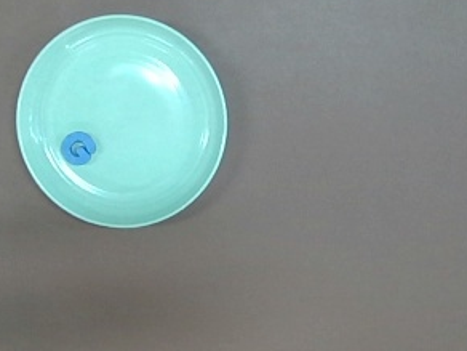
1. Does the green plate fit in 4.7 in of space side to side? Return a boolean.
False
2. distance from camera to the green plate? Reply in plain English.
Somewhere near 23.0 in.
